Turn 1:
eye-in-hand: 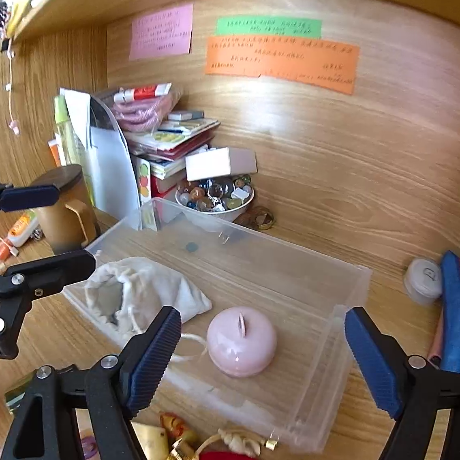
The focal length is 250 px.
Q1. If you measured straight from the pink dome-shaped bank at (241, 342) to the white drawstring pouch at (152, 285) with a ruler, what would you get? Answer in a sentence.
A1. They're about 9 cm apart.

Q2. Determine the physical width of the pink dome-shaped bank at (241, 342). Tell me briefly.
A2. About 6 cm, judging by the image.

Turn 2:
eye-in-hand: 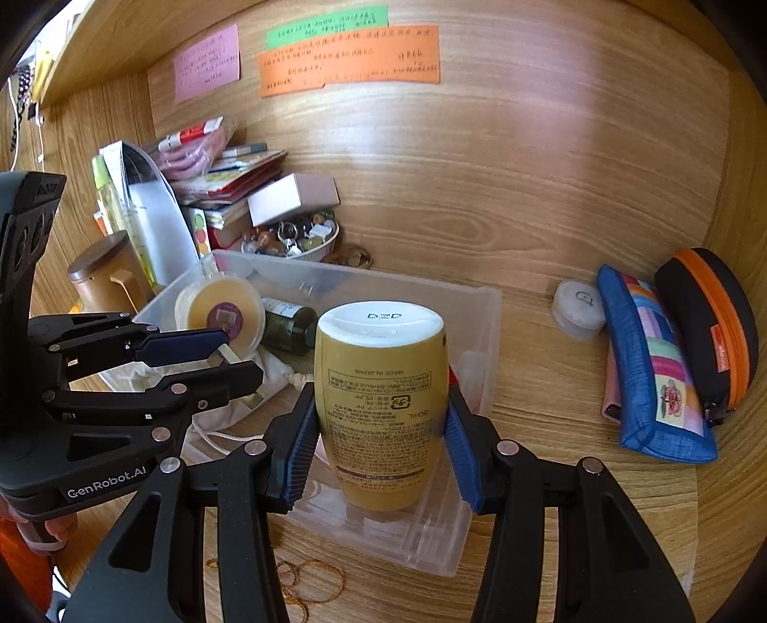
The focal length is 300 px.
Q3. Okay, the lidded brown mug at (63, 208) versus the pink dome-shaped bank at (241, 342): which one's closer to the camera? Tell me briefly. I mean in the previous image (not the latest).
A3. Going with the pink dome-shaped bank.

